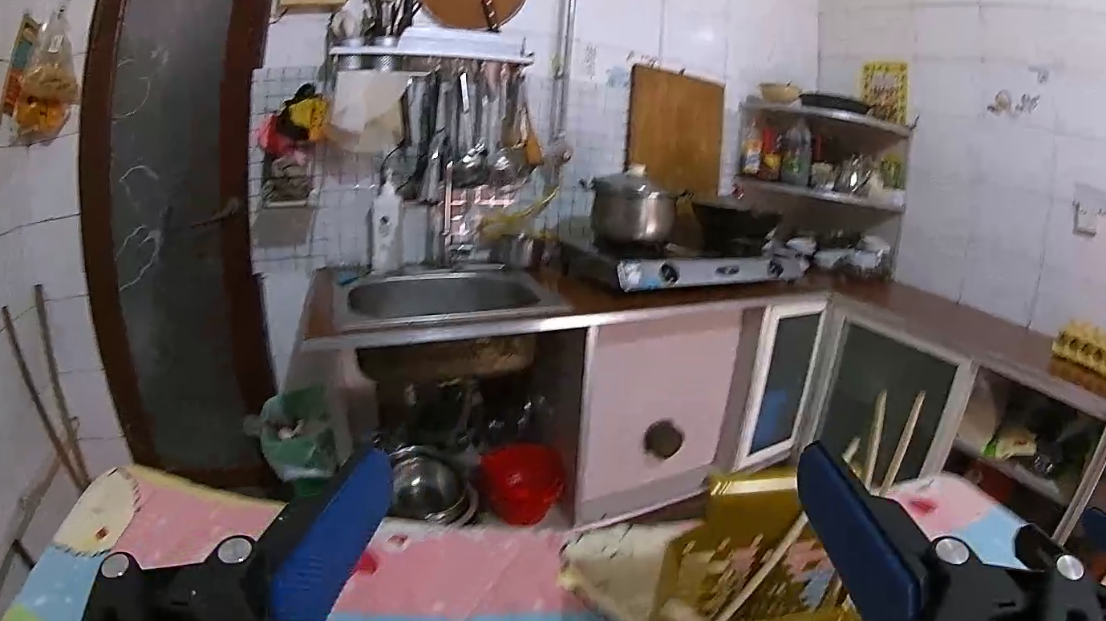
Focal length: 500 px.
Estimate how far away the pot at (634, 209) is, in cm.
135.9
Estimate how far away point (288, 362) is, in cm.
131.6
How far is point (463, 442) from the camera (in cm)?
138.2
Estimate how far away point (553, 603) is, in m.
0.333
